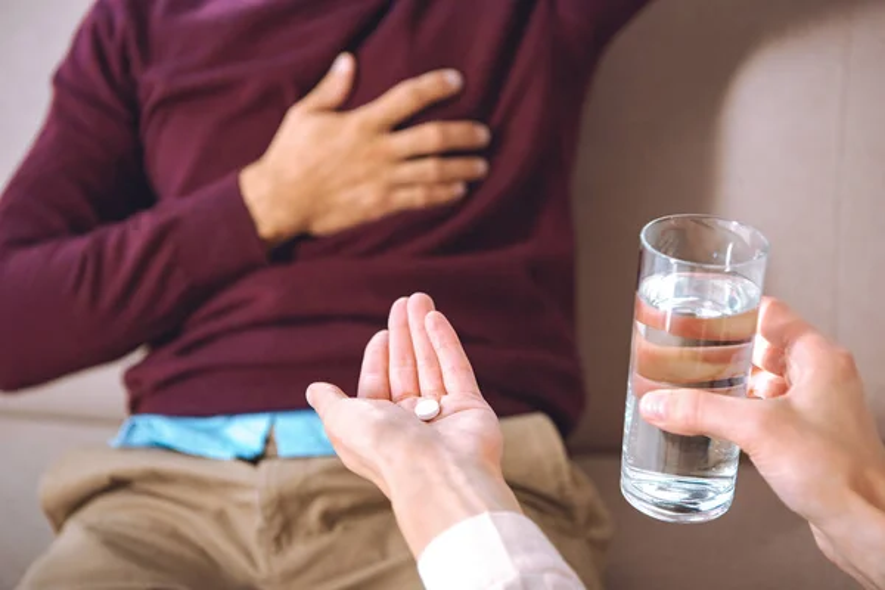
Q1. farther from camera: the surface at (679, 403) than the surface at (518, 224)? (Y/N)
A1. N.

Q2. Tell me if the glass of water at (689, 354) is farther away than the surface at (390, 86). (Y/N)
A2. N.

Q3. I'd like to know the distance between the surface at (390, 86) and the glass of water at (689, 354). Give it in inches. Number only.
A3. 13.8

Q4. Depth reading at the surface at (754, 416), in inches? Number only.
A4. 27.3

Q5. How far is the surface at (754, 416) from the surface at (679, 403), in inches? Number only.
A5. 1.4

